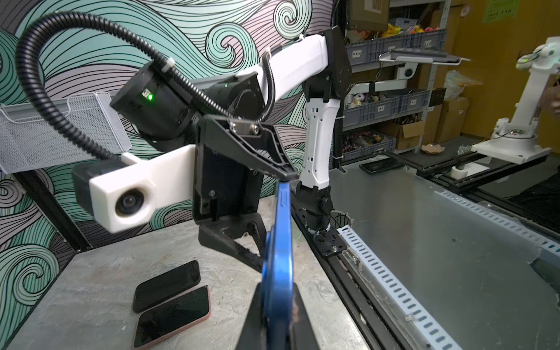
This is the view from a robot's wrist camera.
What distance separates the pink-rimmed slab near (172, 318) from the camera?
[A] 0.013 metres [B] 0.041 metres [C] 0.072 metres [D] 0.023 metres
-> C
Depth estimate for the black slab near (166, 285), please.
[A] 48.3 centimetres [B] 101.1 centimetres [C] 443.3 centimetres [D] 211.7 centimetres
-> A
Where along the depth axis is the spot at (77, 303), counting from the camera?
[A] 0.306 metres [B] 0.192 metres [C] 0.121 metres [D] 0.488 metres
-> D
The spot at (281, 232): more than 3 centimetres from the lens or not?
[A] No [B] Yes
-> B
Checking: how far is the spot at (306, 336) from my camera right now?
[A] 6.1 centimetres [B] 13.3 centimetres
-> A
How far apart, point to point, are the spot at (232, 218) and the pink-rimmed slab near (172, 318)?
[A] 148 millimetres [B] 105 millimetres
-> A
